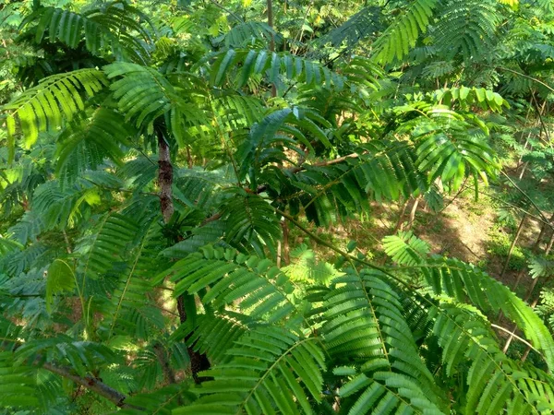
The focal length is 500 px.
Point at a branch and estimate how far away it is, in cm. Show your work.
Pixel: (92, 385)
Edges: (43, 363), (145, 409)
Size in pixels = √((145 - 43)² + (409 - 363)²) = 112 px
Real size ≈ 28.0 cm
Depth = focal length × real size / size in pixels = 500 × 28.0 / 112 = 125.0 cm
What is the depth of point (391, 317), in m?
1.129
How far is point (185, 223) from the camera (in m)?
1.408
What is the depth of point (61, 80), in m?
1.244
